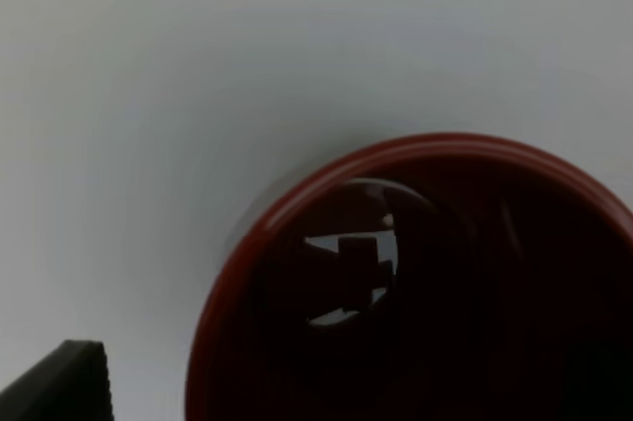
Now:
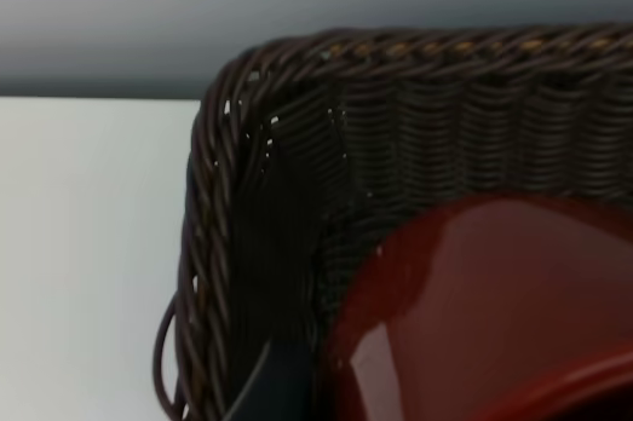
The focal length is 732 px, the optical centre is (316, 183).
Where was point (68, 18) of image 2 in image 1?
out of view
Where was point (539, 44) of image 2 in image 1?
out of view
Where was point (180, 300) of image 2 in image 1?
out of view
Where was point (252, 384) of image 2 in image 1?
on the gripper
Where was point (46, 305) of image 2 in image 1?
out of view
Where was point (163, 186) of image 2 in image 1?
out of view
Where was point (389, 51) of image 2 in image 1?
out of view
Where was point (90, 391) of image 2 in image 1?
out of view
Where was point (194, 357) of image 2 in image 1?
out of view
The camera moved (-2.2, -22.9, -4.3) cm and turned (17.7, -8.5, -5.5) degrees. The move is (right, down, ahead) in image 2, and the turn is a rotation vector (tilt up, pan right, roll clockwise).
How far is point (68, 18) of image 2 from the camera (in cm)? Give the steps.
Same point in image 1: out of view, so can't triangulate
Estimated depth ≈ 31.7 cm
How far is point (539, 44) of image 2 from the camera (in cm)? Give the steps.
Same point in image 1: out of view, so can't triangulate
Estimated depth ≈ 22.3 cm
